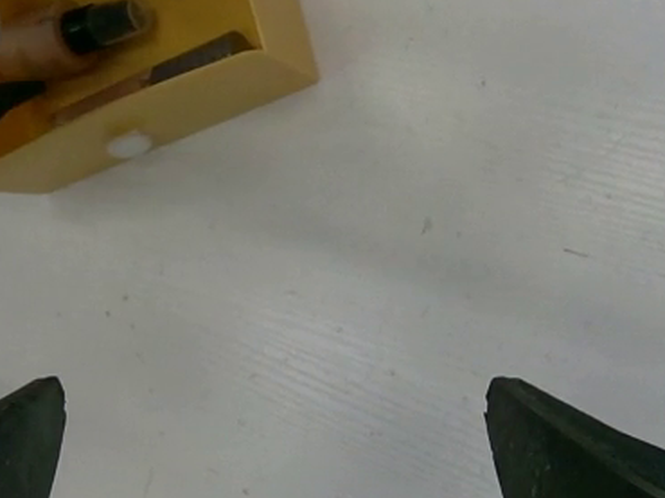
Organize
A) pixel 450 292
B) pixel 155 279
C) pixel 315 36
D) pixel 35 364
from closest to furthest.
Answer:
1. pixel 450 292
2. pixel 315 36
3. pixel 155 279
4. pixel 35 364

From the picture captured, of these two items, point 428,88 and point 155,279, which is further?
point 155,279

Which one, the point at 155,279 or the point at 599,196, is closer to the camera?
the point at 599,196

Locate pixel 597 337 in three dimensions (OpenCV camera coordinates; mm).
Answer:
(106, 36, 289)

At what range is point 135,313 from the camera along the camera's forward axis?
1.230 ft

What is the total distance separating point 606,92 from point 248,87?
150mm

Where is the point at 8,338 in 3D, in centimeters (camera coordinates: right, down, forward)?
(-19.6, 5.4, 41.0)

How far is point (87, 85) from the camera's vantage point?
0.388 meters

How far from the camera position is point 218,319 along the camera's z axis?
1.167 feet

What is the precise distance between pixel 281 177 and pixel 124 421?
15.9 cm

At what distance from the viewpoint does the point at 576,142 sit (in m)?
0.295

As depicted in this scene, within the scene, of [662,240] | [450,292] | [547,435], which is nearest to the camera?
[547,435]

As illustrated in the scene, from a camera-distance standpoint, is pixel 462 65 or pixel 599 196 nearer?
pixel 599 196

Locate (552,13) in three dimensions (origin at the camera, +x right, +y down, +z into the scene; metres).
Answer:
(0.089, -0.096, 0.301)

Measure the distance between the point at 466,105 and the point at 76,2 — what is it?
218 mm

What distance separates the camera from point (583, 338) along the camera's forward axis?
0.955 feet

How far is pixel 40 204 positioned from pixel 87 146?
0.261 ft

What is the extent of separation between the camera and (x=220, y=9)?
359mm

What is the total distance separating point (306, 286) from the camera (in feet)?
1.108

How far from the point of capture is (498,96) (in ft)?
1.009

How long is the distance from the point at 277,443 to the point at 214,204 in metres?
0.123

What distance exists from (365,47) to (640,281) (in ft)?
0.511

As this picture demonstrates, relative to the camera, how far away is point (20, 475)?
0.119 metres
